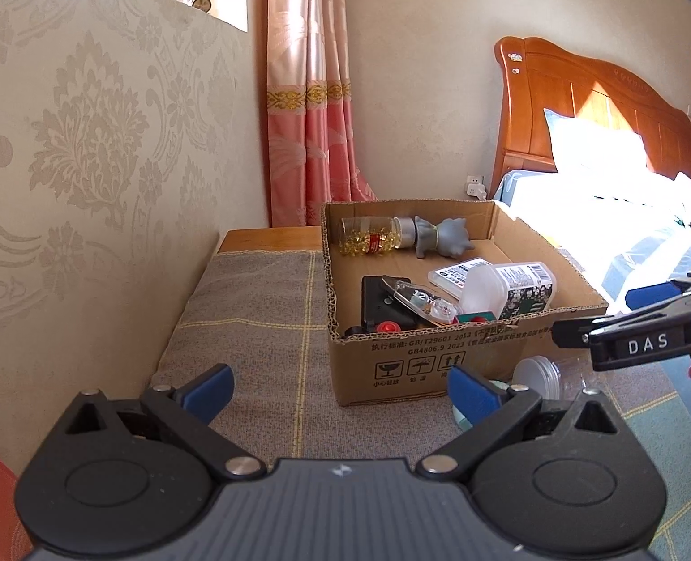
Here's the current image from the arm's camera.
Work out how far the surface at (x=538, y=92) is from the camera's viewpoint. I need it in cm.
Approx. 108.3 centimetres.
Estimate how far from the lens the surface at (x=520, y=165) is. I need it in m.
Approx. 1.220 metres.
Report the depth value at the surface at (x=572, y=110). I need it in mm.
Approx. 1102 millimetres.
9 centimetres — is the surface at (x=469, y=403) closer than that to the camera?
No.
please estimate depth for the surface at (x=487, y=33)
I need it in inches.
Approx. 41.9 inches.
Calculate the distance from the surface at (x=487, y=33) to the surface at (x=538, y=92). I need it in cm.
Approx. 34.1 centimetres.
